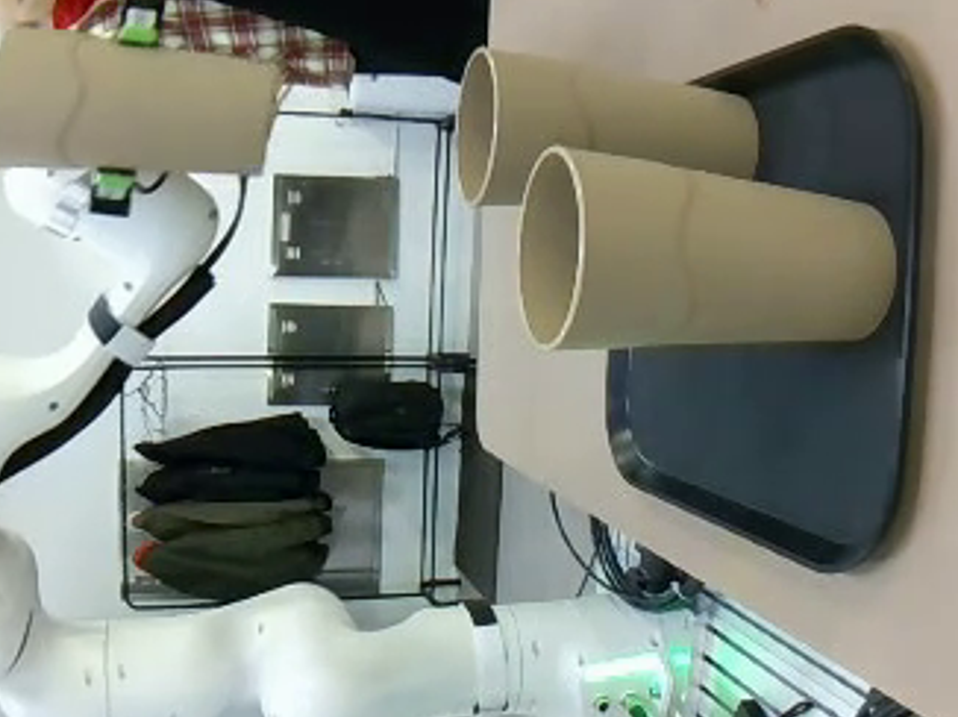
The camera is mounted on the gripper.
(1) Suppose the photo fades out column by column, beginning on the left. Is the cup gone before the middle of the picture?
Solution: no
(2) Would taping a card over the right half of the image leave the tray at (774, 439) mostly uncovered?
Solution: no
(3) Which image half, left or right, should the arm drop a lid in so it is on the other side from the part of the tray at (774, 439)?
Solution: left
